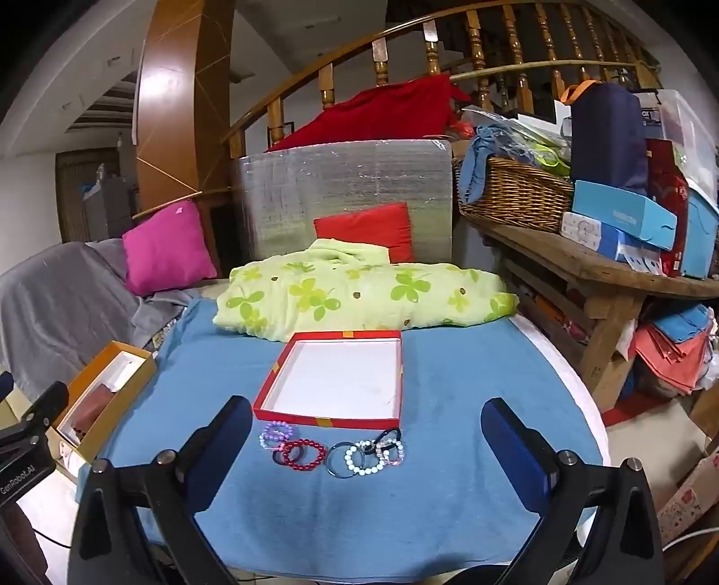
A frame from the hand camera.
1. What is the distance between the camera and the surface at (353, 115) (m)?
Roughly 0.963 metres from the viewpoint.
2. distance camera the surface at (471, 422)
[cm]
Its depth is about 42.7 centimetres.
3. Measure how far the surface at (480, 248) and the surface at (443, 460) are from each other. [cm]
Just about 112.3 centimetres.
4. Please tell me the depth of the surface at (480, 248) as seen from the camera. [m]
1.239 metres, roughly.
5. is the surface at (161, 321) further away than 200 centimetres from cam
No
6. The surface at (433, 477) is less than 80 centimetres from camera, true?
Yes
